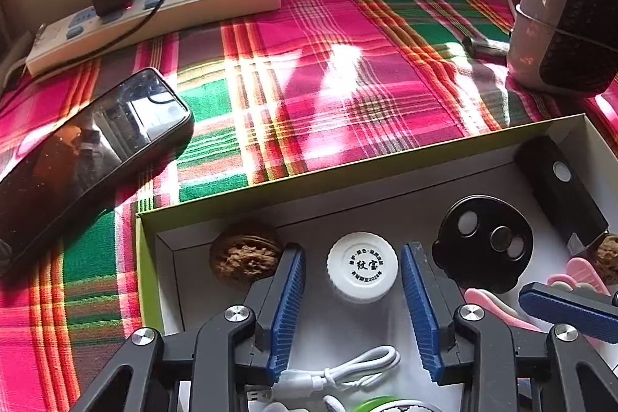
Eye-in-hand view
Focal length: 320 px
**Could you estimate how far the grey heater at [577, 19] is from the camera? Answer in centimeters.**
16.4 centimeters

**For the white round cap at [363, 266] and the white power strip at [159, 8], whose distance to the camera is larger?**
the white power strip

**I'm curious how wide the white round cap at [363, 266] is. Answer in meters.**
0.027 meters

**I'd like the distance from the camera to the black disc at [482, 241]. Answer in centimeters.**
12.6 centimeters

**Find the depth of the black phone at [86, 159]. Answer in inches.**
5.3 inches

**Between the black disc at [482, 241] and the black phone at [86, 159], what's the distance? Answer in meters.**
0.207 meters

